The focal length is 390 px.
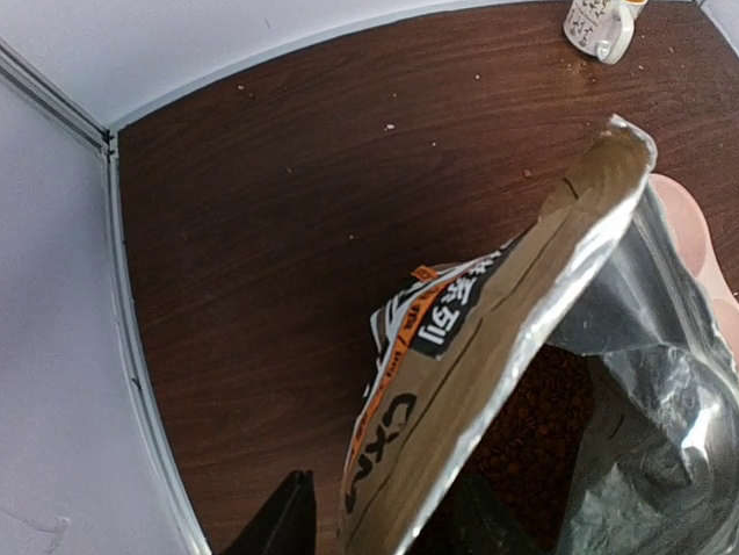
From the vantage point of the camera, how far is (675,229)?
0.372 meters

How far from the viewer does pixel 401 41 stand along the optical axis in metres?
0.464

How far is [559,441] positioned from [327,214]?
0.315 m

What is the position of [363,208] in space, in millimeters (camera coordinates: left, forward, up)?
(6, 417, 74)

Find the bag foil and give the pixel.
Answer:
(666, 347)

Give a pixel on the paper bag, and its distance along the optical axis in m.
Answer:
(430, 408), 0.085 m

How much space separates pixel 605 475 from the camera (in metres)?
0.139

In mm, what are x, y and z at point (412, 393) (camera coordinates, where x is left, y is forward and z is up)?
(-11, 97, -30)

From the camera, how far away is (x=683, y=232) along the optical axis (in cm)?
36.2

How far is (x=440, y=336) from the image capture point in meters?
0.105

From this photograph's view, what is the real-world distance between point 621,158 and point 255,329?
1.234ft

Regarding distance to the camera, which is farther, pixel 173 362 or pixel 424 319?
pixel 173 362

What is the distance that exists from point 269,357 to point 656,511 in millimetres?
359

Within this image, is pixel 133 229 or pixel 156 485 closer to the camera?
pixel 156 485

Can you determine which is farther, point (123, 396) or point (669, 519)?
point (123, 396)

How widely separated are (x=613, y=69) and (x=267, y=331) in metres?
0.587

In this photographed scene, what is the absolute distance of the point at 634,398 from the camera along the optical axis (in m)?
0.123

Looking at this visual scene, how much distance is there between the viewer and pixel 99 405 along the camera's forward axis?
35.7 centimetres

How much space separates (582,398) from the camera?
0.248m
